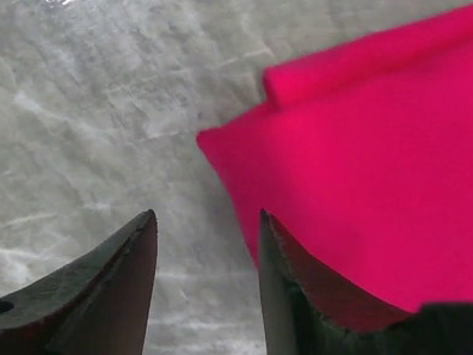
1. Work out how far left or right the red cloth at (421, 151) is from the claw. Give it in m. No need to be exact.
right 0.08 meters
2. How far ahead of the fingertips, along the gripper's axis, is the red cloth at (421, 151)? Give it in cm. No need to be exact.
4 centimeters
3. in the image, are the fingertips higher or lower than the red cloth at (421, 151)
lower
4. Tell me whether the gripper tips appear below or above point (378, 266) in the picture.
above
